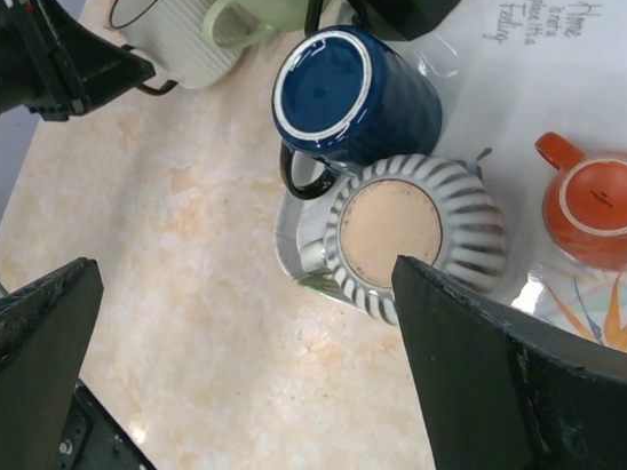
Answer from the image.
Input: how far and which way, in camera directions (left/right, up/down, forward/back), is the small orange mug at column 614, row 201 from the blue mug at column 352, row 93? I need it in centimetres. Roughly is fine. Count right and down and forward as positive. Answer in JSON.
Output: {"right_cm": 11, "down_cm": 6, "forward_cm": -6}
Input: Hey, the gripper's getting a bit close to the striped white mug at column 409, row 230 — which way should it scoot sideways to back off? Answer in JSON.
Output: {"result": "left"}
Input: Looking at the frame, which way is the blue mug at column 352, row 93 from the striped white mug at column 409, row 230, up or down? Answer in JSON.
Output: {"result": "up"}
